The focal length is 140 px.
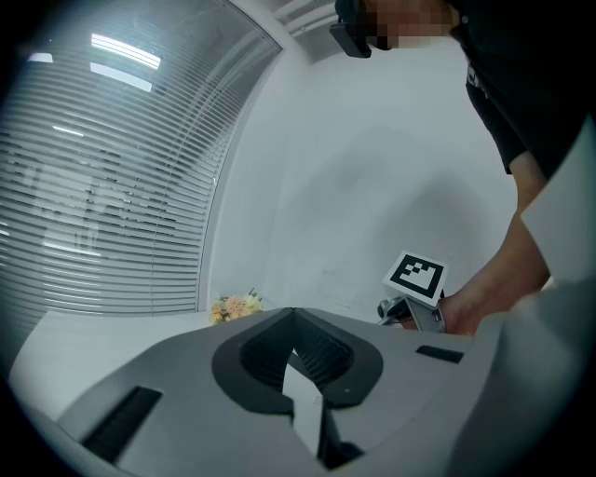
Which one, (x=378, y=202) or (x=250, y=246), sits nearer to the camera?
(x=378, y=202)

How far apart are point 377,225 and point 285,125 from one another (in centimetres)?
75.5

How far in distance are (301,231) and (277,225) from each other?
0.146 meters

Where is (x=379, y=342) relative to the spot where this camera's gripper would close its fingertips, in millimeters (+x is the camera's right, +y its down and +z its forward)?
(31, -3, -56)

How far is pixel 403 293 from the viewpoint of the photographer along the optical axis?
126 mm

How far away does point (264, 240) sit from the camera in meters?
0.670

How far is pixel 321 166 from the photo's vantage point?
23.58 inches

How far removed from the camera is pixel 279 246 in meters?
0.670

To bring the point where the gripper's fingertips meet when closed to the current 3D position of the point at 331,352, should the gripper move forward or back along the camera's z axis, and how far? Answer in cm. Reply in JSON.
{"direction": "back", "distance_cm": 4.6}

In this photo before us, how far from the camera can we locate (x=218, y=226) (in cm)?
47.6

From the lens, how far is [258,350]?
0.062 m

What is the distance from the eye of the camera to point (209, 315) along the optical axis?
38.9 centimetres

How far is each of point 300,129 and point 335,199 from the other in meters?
0.552

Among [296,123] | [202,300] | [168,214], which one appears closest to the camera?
[168,214]

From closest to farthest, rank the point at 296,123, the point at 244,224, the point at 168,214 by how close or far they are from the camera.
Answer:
the point at 168,214, the point at 244,224, the point at 296,123

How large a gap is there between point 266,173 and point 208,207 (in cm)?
32.5

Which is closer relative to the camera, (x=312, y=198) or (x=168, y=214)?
(x=168, y=214)

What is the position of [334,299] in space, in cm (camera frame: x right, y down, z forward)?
(13.3, 22.3, 48.3)

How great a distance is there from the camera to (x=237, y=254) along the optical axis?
0.553 metres

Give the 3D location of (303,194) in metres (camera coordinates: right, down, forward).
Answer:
(0.021, -0.207, 0.635)

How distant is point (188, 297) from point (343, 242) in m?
0.590

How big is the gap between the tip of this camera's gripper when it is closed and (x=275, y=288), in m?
0.582

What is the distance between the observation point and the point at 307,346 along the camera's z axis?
0.082 meters

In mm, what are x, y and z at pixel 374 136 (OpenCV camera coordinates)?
(317, -426, 466)

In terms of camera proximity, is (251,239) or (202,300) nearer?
(202,300)

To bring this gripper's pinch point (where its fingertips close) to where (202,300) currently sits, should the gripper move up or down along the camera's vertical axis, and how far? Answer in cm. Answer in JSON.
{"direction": "down", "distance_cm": 17.7}

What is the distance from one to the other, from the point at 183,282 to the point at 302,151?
0.794 meters
